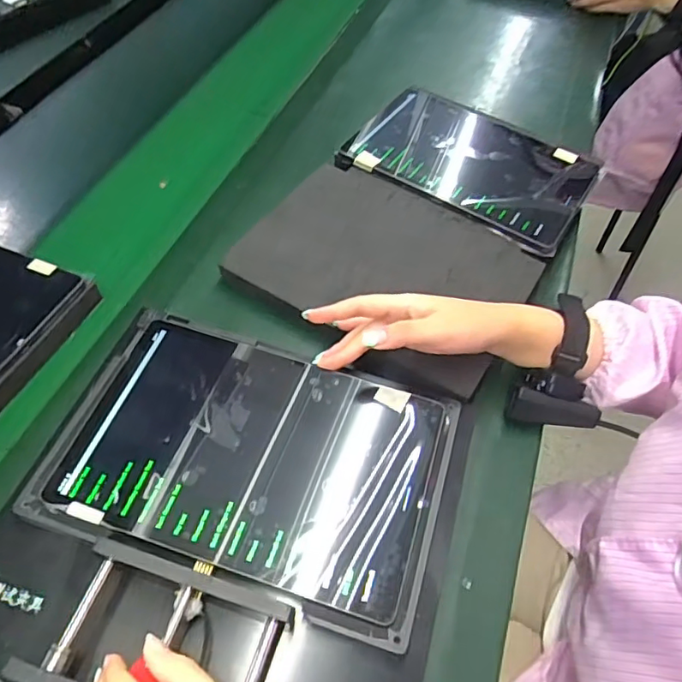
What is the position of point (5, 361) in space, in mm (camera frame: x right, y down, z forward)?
(-266, 17, 446)

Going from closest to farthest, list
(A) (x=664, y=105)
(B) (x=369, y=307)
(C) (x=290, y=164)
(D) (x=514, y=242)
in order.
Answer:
(B) (x=369, y=307), (D) (x=514, y=242), (C) (x=290, y=164), (A) (x=664, y=105)

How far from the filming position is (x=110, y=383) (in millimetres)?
444

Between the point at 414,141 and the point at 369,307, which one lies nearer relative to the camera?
the point at 369,307

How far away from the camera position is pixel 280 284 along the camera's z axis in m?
0.521

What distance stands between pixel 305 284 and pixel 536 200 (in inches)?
11.17

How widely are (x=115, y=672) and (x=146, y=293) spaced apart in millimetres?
316

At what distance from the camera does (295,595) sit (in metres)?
0.362

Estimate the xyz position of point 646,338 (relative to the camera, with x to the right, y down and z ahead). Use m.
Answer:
(0.250, -0.002, 0.460)

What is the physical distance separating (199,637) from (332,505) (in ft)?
0.385

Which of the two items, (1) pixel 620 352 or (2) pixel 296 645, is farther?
(1) pixel 620 352

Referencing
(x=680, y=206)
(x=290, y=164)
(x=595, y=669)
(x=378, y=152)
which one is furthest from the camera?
(x=680, y=206)

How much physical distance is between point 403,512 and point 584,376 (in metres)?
0.202

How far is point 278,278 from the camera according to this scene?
1.718 feet

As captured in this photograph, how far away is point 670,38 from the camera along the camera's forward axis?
104.3cm

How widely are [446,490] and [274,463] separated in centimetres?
12.8

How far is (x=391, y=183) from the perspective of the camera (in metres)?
0.616

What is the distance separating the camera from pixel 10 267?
1.711 feet

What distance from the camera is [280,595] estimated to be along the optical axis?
361 millimetres

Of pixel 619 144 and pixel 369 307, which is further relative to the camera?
pixel 619 144

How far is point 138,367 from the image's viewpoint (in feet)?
1.469

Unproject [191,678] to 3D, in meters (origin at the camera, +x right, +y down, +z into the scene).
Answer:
(-0.080, 0.179, 0.299)

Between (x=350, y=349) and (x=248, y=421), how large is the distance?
0.100 meters
